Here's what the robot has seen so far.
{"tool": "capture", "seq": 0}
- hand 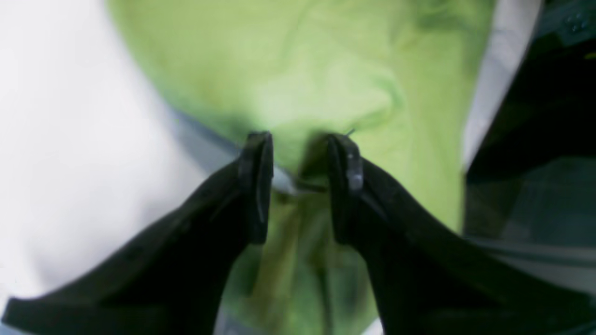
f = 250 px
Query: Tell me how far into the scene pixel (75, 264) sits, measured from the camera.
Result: around 0.114 m
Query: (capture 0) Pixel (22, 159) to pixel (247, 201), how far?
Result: around 0.109 m
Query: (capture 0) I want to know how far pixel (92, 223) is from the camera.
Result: around 0.117 m
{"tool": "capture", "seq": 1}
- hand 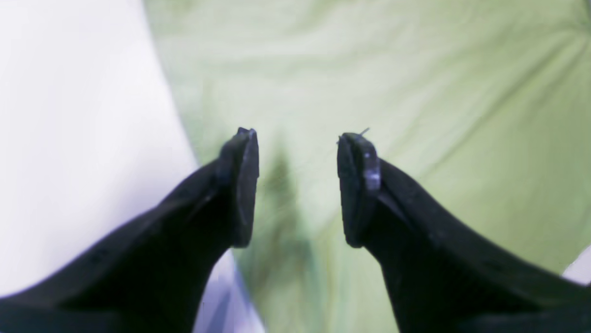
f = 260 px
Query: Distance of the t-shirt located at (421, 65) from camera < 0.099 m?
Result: no
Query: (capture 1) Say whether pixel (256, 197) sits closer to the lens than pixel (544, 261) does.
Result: yes
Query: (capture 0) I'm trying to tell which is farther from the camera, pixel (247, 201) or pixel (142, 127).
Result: pixel (142, 127)
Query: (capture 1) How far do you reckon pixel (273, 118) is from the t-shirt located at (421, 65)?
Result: around 0.142 m
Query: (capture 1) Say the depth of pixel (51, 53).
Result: around 0.181 m
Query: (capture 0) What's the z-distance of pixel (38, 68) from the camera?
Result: around 0.112 m
